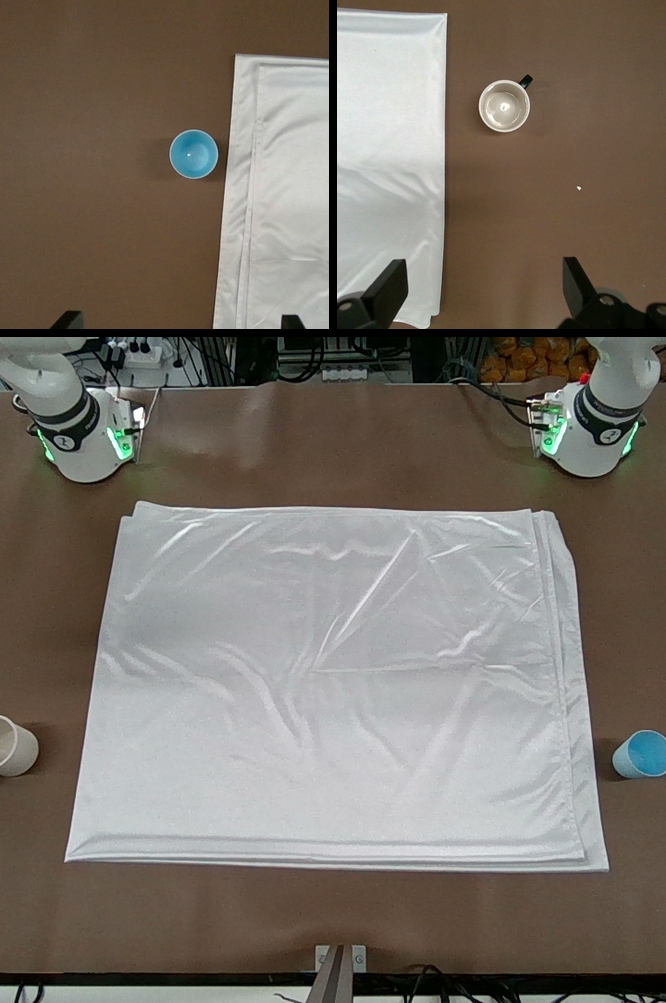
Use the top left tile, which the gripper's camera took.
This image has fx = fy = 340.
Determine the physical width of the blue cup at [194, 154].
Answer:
~8.3 cm
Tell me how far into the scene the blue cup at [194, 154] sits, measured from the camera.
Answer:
~60.8 cm
